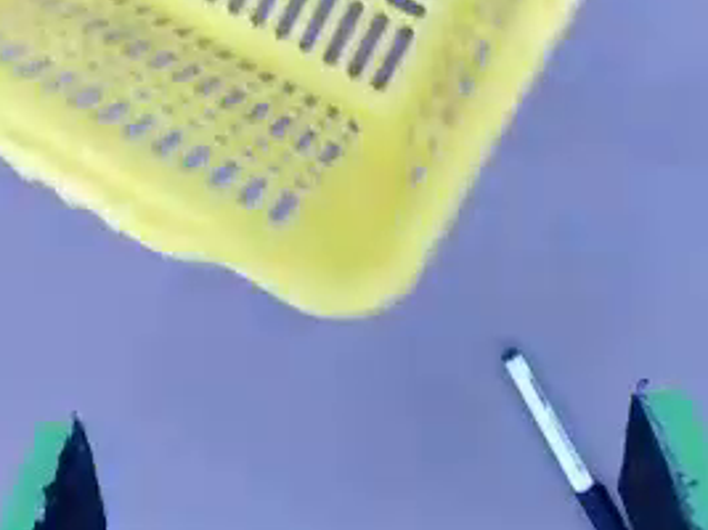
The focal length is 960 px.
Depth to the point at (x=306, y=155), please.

38.7 centimetres

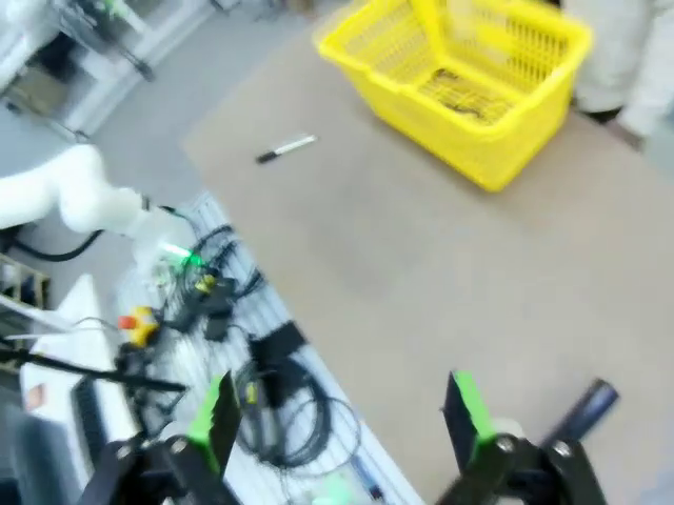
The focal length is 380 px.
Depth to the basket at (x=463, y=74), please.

63.6 centimetres

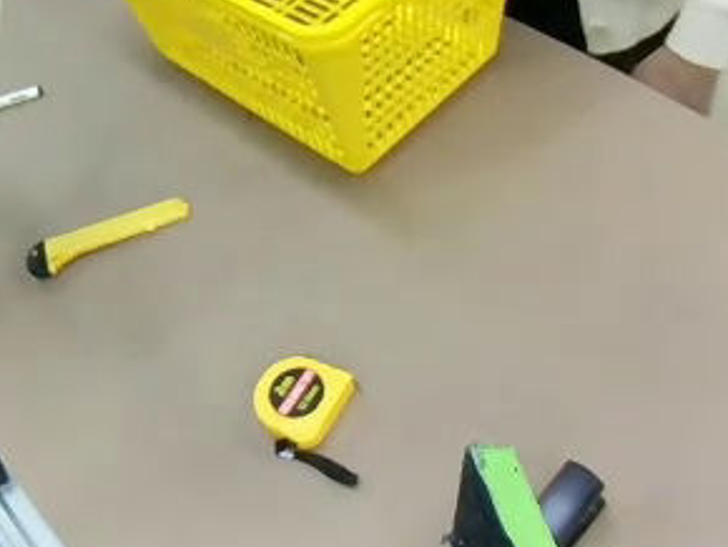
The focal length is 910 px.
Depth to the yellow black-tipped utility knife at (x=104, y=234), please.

73.9 centimetres

